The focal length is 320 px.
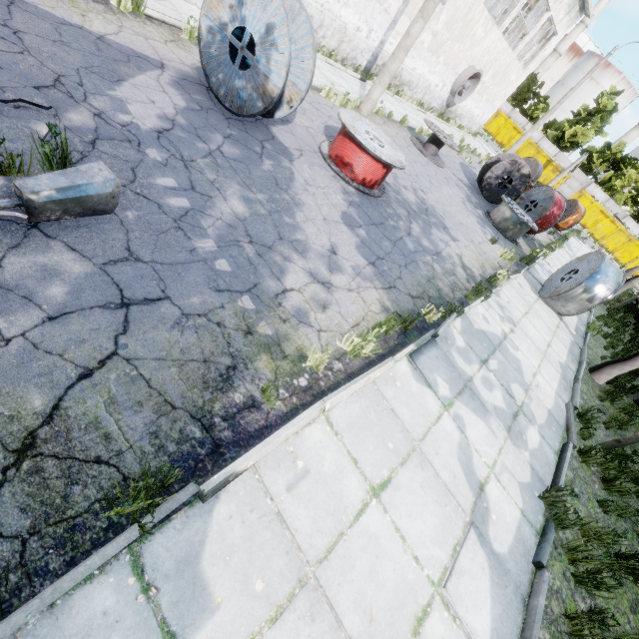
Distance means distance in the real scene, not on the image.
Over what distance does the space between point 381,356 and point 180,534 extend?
3.21m

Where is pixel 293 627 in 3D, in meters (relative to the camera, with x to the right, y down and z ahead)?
(-0.20, 2.28, 2.37)

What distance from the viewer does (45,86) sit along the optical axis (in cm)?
412

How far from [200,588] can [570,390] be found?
351 inches

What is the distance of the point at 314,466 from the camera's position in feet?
10.4

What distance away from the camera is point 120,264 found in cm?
327

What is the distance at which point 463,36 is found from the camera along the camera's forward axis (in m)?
18.4

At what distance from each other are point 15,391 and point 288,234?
3821mm

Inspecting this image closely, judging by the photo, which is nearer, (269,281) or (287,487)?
(287,487)

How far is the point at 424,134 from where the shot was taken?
53.8 feet

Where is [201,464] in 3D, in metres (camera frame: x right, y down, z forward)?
(-0.98, 1.20, 2.64)

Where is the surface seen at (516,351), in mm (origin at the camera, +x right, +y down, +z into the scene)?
(4549, 749, 7371)

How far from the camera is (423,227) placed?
8758 millimetres

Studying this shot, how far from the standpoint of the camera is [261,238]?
4727mm

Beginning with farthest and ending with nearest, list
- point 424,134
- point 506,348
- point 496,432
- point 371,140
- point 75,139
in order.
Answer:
point 424,134 → point 371,140 → point 506,348 → point 496,432 → point 75,139

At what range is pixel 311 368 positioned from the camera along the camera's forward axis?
3838 millimetres

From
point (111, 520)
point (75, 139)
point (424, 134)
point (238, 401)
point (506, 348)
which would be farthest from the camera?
point (424, 134)

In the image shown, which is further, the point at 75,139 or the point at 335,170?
the point at 335,170

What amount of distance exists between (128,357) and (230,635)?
7.20 feet

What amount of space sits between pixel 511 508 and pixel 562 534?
1.07m

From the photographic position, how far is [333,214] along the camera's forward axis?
638 centimetres

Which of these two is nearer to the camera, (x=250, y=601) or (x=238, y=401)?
(x=250, y=601)

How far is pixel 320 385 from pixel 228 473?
1.50 metres
